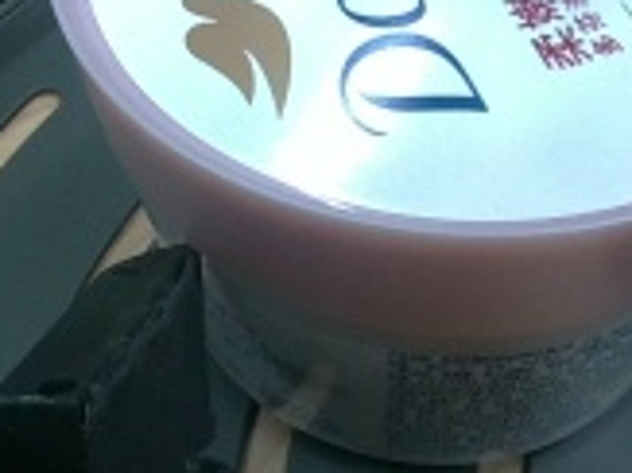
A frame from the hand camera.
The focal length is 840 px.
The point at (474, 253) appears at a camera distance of 6.9 centimeters.
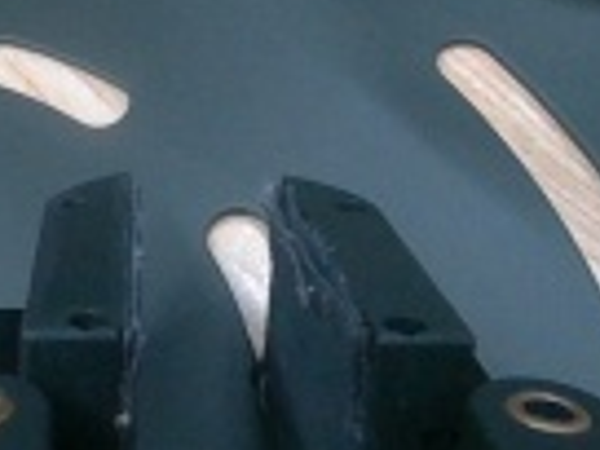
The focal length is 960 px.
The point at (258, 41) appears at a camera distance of 13.5 centimeters.
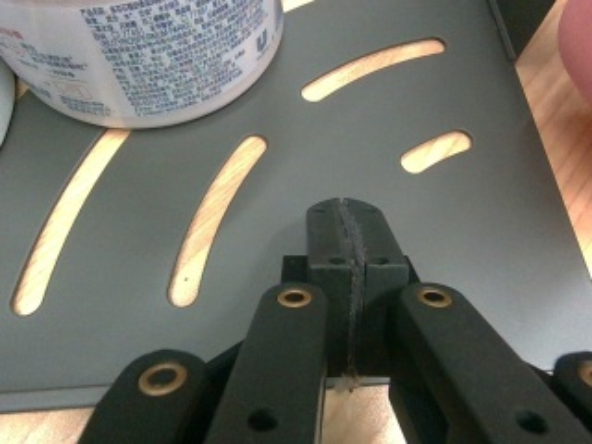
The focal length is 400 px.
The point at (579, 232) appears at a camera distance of 11.5 centimeters.
